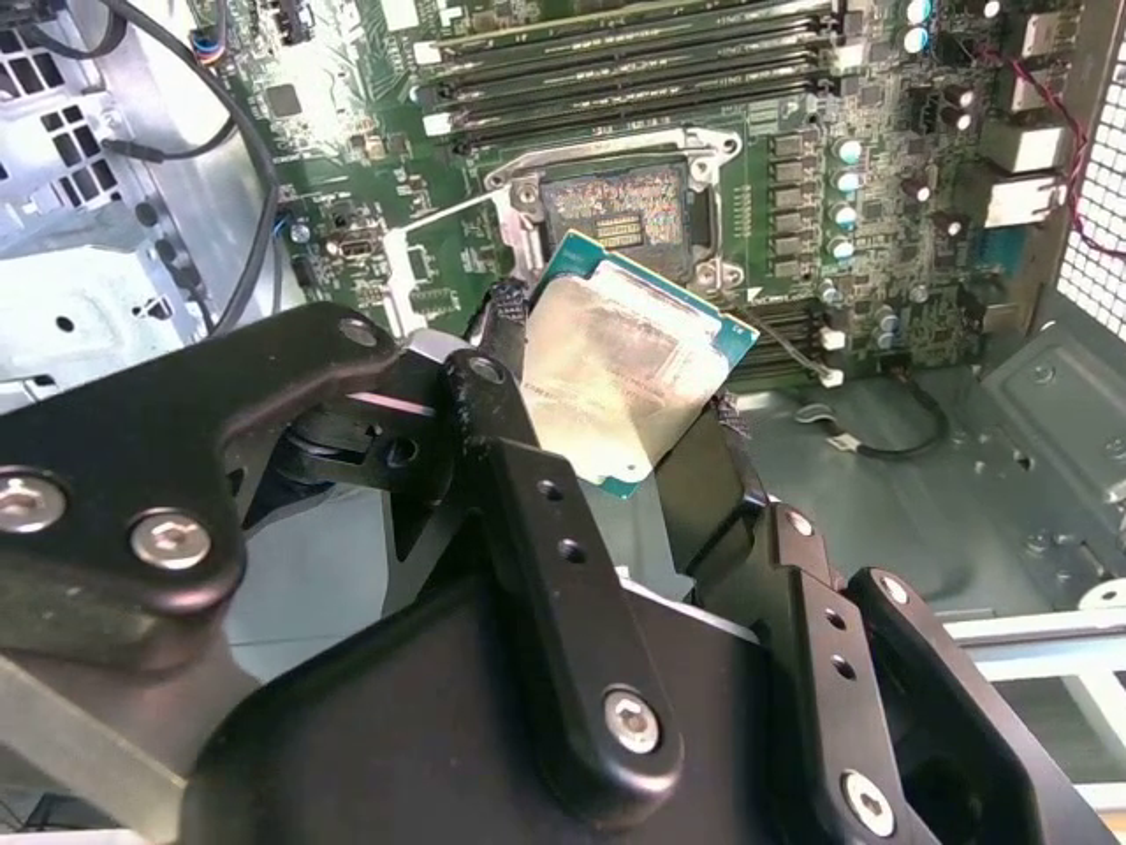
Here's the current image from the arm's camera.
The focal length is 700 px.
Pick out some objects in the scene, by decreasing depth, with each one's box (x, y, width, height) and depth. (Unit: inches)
black cable: [799, 373, 151, 88], 12.6 in
metal CPU socket: [540, 162, 155, 121], 11.3 in
black cable: [102, 118, 136, 46], 11.2 in
green motherboard: [220, 0, 860, 387], 11.0 in
red wire: [978, 48, 148, 213], 9.6 in
black cable: [19, 11, 108, 49], 9.6 in

